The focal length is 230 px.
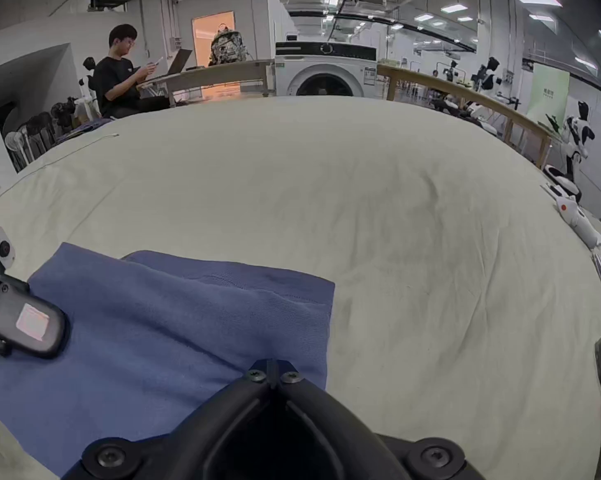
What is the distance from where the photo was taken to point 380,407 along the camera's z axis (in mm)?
107

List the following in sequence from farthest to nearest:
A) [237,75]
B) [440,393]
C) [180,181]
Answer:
1. [237,75]
2. [180,181]
3. [440,393]

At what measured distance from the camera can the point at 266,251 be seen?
174 mm

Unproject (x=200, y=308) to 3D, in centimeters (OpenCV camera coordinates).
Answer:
(-7.9, 5.5, 16.9)

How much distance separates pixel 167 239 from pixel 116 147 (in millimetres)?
438

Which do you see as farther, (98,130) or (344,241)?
(98,130)

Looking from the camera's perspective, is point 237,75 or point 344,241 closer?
point 344,241

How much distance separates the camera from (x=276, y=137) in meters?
0.365

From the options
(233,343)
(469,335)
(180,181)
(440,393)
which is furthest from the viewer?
(180,181)

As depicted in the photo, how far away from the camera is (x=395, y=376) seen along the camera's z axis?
114 millimetres

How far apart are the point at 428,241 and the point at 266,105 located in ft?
2.096

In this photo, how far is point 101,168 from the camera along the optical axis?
319mm

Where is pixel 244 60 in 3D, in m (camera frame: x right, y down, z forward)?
(-0.344, -1.254, 1.288)

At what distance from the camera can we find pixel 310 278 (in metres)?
0.162

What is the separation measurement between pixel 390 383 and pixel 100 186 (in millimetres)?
426

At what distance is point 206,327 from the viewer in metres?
0.163

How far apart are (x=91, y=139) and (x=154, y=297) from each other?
804 mm

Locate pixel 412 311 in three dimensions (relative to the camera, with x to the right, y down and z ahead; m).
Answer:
(0.076, 0.046, 0.140)

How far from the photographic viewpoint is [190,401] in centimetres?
13.1

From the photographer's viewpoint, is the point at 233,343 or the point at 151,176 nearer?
the point at 233,343

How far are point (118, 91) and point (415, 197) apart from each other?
189.4 centimetres

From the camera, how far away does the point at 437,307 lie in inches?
5.59

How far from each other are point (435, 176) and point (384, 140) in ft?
0.445
